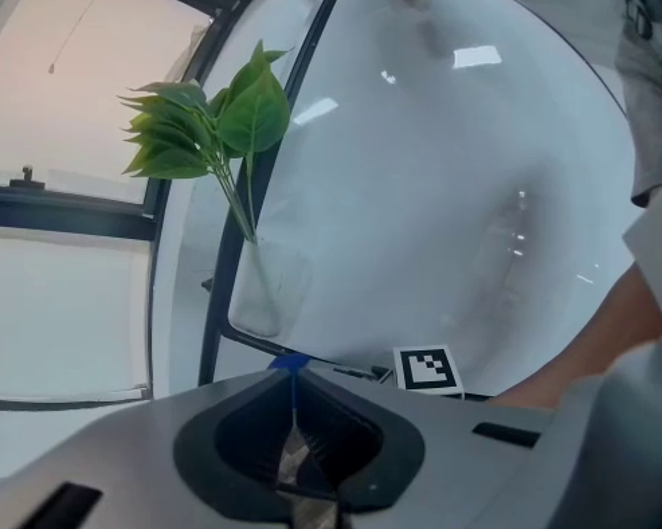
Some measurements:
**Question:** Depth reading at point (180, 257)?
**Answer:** around 13.2 in

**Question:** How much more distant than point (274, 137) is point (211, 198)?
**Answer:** around 6.1 in

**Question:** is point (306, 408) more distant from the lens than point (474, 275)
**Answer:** no

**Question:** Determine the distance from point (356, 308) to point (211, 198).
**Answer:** around 12.1 in

